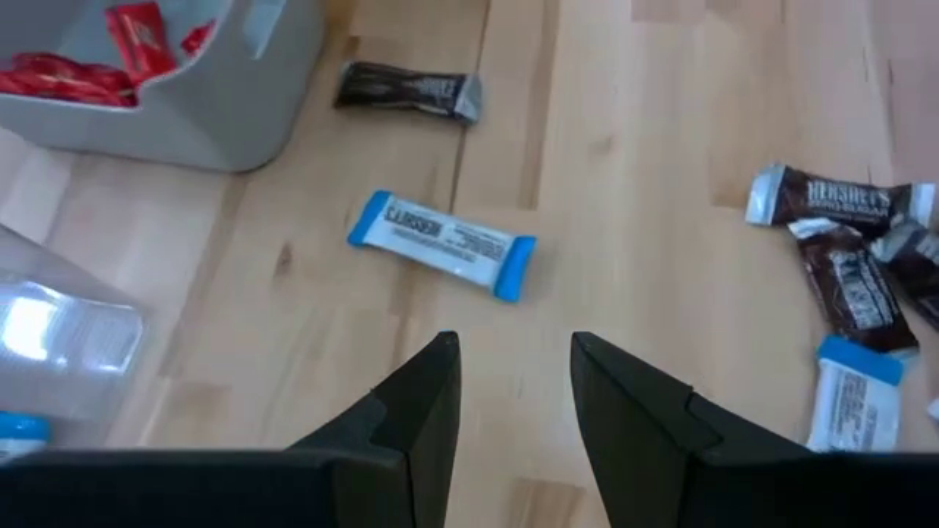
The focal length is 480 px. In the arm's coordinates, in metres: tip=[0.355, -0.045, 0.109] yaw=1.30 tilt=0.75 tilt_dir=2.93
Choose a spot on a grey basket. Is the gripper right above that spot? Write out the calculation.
Grey basket: at (210, 122)
Going straight down, the gripper lands at: (511, 410)
Error right in the image ≈ -0.140 m
Error up in the image ≈ 0.127 m
Image right, in the arm's axes = (cos(yaw), sin(yaw)) = (cos(1.30), sin(1.30)) = (0.267, 0.964)
Image up, in the arm's axes = (-sin(yaw), cos(yaw)) = (-0.964, 0.267)
Move = error right · image right + error up · image up = -0.140 · (0.267, 0.964) + 0.127 · (-0.964, 0.267) = (-0.160, -0.101) m
New position = tip + move = (0.355, -0.045) + (-0.160, -0.101) = (0.195, -0.146) m
Length of the move = √((-0.160)² + (-0.101)²) = 0.189 m
Lined up (within 0.02 m)? 0.189 ≥ 0.02, so no
